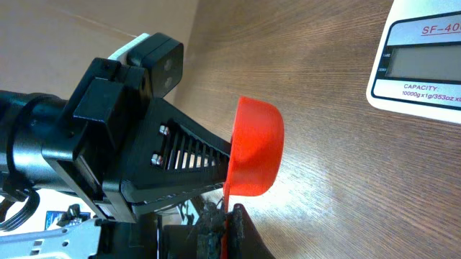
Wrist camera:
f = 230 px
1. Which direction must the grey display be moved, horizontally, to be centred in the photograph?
left
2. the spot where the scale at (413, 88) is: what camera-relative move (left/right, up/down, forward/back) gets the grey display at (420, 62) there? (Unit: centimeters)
left: 0.3, down: 1.7 and forward: 0.2
